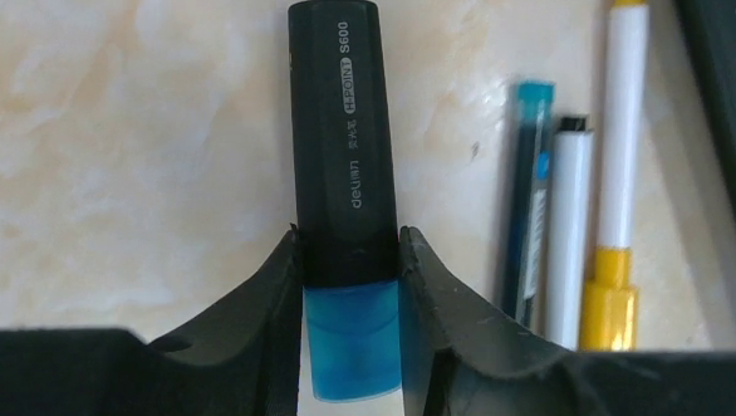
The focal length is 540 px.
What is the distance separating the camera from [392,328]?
0.146 m

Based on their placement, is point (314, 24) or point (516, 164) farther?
point (516, 164)

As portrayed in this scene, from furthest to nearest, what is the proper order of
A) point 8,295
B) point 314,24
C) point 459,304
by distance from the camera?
1. point 8,295
2. point 314,24
3. point 459,304

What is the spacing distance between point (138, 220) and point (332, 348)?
65 mm

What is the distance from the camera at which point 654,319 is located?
0.555ft

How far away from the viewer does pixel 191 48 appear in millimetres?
145

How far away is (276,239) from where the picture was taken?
0.510ft

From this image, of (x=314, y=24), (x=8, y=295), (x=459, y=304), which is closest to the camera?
(x=459, y=304)

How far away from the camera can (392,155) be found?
5.54 inches

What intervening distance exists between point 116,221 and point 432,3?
108 millimetres

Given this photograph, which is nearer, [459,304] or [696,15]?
[459,304]

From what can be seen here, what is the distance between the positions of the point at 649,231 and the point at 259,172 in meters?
0.117

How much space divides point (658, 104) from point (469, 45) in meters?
0.059

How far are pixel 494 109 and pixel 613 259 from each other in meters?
0.054

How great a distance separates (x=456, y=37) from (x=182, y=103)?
7.8 cm

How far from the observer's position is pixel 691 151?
0.161 meters

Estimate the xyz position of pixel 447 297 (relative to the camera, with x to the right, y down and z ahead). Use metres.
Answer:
(0.014, 0.015, 0.097)

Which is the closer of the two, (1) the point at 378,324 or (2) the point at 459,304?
(2) the point at 459,304

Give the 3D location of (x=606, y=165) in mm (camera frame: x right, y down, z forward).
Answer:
(68, -12, 155)

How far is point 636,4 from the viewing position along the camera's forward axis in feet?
0.481

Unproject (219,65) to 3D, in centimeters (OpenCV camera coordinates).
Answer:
(-4.1, -3.9, 14.6)

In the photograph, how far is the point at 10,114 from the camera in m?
0.144

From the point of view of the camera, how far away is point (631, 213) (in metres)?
0.155
